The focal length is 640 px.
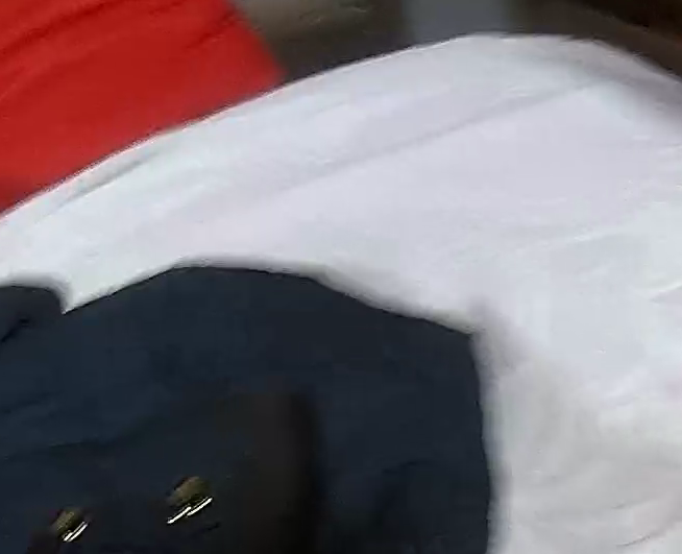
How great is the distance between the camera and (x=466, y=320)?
272 millimetres

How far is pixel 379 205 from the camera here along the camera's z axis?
0.369 metres

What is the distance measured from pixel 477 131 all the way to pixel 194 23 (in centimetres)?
39.3

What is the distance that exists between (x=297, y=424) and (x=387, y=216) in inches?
7.33

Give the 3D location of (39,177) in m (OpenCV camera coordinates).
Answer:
(-0.306, -0.111, 0.610)

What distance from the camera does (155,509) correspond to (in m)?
0.176

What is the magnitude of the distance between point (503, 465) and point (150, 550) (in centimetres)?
12.2

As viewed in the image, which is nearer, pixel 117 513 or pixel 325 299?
pixel 117 513

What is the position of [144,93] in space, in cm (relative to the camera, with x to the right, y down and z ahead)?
(-19.8, -19.8, 63.7)

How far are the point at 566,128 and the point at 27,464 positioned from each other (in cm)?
35.7

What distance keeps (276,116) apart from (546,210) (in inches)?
11.31

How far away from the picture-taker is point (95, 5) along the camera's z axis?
65.5 centimetres

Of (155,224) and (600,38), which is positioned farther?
(600,38)

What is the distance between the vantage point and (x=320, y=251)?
1.130ft

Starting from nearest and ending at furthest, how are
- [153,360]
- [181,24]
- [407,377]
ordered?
[407,377], [153,360], [181,24]

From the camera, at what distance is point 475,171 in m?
0.372

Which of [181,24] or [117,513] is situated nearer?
[117,513]

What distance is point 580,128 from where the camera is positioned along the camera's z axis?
38.4 centimetres

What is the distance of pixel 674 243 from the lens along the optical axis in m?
0.279

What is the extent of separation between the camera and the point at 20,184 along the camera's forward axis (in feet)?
2.000

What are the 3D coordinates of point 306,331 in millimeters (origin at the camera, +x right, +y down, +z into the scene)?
(-13, 20, 234)

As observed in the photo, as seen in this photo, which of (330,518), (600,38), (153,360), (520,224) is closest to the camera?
(330,518)

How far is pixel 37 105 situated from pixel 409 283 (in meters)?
0.519
